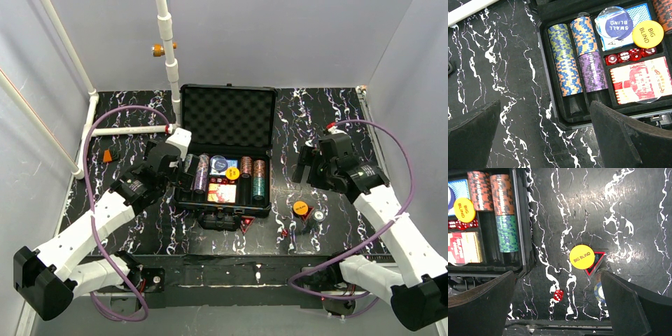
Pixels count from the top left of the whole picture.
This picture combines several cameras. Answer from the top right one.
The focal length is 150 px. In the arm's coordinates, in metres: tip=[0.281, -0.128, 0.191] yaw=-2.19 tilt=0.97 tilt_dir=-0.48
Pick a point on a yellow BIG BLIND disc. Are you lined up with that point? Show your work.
Yellow BIG BLIND disc: pixel (647, 34)
Where the gripper would land if lowered straight down: (560, 100)
Error right in the picture ≈ 0.153 m
Error up in the picture ≈ 0.116 m
Picture right, in the arm's axes = (cos(yaw), sin(yaw)) = (cos(-2.19), sin(-2.19)) = (-0.580, -0.814)
Picture up, in the arm's axes = (-sin(yaw), cos(yaw)) = (0.814, -0.580)
Move = error right × picture right + error up × picture up = 0.153 × (-0.580, -0.814) + 0.116 × (0.814, -0.580) = (0.006, -0.192) m
Target = tip + move = (0.281, -0.128) + (0.006, -0.192) = (0.287, -0.320) m
Length of the move = √(0.006² + (-0.192)²) = 0.192 m
Lined up (within 0.02 m)? 0.192 ≥ 0.02, so no
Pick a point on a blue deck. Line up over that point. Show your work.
Blue deck: pixel (643, 13)
Where the gripper would land if lowered straight down: (560, 100)
Error right in the picture ≈ 0.149 m
Error up in the picture ≈ 0.156 m
Picture right, in the arm's axes = (cos(yaw), sin(yaw)) = (cos(-2.19), sin(-2.19)) = (-0.580, -0.814)
Picture up, in the arm's axes = (-sin(yaw), cos(yaw)) = (0.814, -0.580)
Move = error right × picture right + error up × picture up = 0.149 × (-0.580, -0.814) + 0.156 × (0.814, -0.580) = (0.041, -0.212) m
Target = tip + move = (0.281, -0.128) + (0.041, -0.212) = (0.322, -0.340) m
Length of the move = √(0.041² + (-0.212)²) = 0.216 m
Already lined up (within 0.02 m)? 0.216 ≥ 0.02, so no
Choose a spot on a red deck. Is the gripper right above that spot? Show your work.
Red deck: pixel (643, 78)
Where the gripper would land if lowered straight down: (560, 100)
Error right in the picture ≈ 0.142 m
Error up in the picture ≈ 0.039 m
Picture right, in the arm's axes = (cos(yaw), sin(yaw)) = (cos(-2.19), sin(-2.19)) = (-0.580, -0.814)
Picture up, in the arm's axes = (-sin(yaw), cos(yaw)) = (0.814, -0.580)
Move = error right × picture right + error up × picture up = 0.142 × (-0.580, -0.814) + 0.039 × (0.814, -0.580) = (-0.051, -0.138) m
Target = tip + move = (0.281, -0.128) + (-0.051, -0.138) = (0.230, -0.266) m
Length of the move = √((-0.051)² + (-0.138)²) = 0.147 m
Lined up (within 0.02 m)? 0.147 ≥ 0.02, so no
